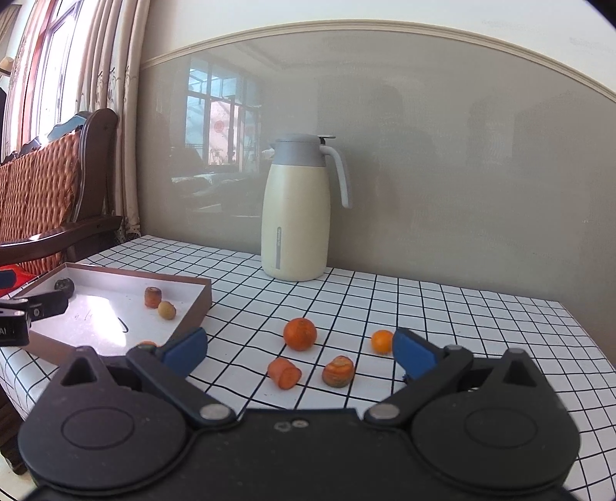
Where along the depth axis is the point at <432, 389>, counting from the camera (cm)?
~6.4 centimeters

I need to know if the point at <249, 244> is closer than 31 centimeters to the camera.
no

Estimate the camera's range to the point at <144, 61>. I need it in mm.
~634 millimeters

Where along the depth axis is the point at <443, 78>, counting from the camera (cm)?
~44.3 centimeters

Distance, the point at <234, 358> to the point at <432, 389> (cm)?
~29.5 centimeters

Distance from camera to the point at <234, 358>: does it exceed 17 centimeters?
yes

